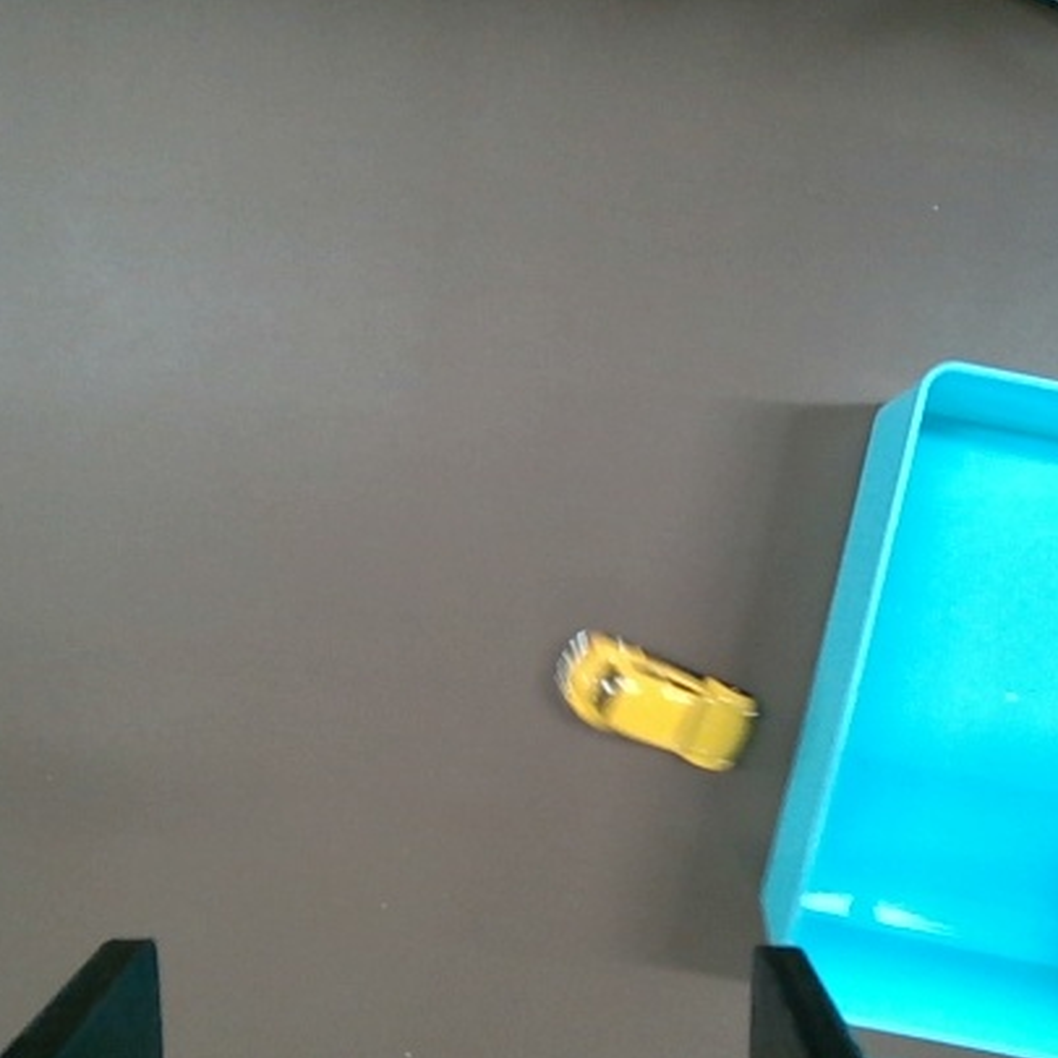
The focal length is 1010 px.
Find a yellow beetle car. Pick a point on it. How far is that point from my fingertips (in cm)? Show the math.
Where the fingertips would meet: at (464, 970), depth ≈ 16.4 cm
Yellow beetle car: at (657, 709), depth ≈ 55.9 cm
Ahead = object depth - fingertip depth = 55.9 - 16.4 = 39.5 cm
Right of the fingertips ≈ 8.0 cm
Down from the fingertips ≈ -0.1 cm
Total distance = √(ahead² + right² + down²) = √(39.5² + 8.0² + (-0.1)²) = 40.3 cm
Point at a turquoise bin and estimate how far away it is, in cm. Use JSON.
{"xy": [829, 756], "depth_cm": 47.3}
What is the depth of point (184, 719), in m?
0.597
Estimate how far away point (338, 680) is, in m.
0.590
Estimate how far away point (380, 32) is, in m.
0.548
